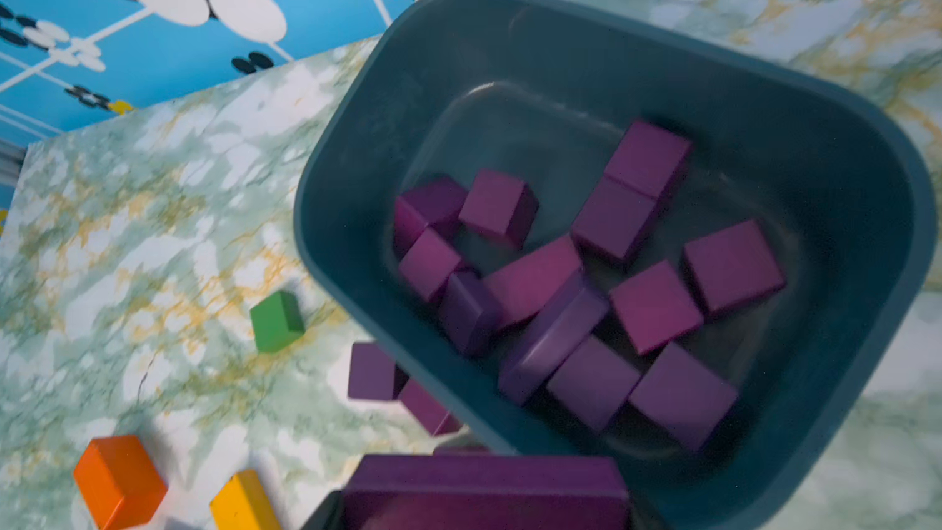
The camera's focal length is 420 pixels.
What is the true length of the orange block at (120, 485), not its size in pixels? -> 6.4 centimeters
